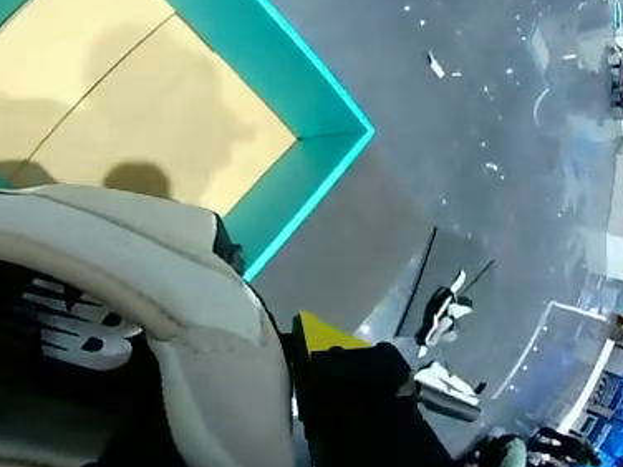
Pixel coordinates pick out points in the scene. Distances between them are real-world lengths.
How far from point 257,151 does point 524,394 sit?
4053 millimetres

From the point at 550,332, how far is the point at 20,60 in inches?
159.76

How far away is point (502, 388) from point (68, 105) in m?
3.379

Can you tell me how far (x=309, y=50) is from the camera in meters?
0.258

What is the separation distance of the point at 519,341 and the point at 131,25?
3.121 m

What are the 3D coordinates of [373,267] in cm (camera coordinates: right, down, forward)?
(9.4, 5.2, 52.6)

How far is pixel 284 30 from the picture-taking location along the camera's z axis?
246 mm

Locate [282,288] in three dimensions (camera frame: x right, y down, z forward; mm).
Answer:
(-37, 73, 458)

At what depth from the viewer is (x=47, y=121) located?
27.7cm

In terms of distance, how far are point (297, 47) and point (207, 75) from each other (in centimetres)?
14.1

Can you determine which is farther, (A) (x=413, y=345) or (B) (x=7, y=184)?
(A) (x=413, y=345)

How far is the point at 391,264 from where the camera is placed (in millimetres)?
544

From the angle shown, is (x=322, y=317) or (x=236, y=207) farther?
(x=322, y=317)

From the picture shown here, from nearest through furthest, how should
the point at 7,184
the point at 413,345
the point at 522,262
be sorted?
1. the point at 7,184
2. the point at 413,345
3. the point at 522,262

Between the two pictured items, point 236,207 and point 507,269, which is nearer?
point 236,207

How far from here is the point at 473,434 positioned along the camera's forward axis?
8.497 feet

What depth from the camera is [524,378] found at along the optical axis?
283.8cm

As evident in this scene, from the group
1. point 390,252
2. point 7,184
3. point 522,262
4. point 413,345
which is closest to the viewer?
point 7,184

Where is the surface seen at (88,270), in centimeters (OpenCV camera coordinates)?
(-4.9, 1.0, 6.7)

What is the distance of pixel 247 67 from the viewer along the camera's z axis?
334 millimetres

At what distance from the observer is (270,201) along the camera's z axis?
1.116ft

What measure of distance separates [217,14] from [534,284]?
2656 millimetres

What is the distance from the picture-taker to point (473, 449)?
2.752m
